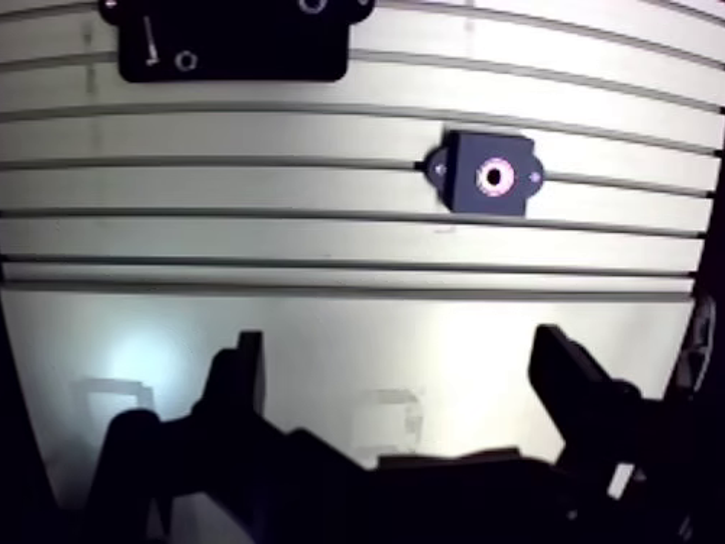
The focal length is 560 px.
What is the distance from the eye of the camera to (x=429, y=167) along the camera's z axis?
50.1 centimetres

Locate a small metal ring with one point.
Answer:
[185,61]

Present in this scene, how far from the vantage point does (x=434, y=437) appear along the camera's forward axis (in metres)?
0.62

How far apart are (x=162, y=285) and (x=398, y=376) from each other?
0.26 m

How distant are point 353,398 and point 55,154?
39.7 centimetres

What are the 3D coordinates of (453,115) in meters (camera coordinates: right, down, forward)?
(0.086, -0.145, 0.499)

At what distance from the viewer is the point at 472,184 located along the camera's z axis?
495 mm

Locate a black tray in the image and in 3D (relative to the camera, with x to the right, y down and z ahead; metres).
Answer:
(255, 52), at (-0.088, -0.188, 0.443)

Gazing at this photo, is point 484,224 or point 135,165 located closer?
point 135,165

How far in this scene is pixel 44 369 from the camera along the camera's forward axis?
1.746 ft

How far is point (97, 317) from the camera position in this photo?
20.33 inches

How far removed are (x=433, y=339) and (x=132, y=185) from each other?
0.34 m

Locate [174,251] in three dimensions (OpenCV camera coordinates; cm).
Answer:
(-18.0, -2.0, 51.3)

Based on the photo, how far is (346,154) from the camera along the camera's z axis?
49.7cm

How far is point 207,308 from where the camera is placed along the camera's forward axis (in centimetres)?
52.7

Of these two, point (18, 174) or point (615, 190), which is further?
point (615, 190)

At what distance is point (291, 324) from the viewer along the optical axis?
1.786ft

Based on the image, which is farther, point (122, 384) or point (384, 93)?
point (122, 384)

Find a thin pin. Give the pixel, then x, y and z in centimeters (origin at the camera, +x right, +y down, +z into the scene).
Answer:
(148, 38), at (-18.0, -20.4, 42.3)

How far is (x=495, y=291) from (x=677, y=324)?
0.844ft
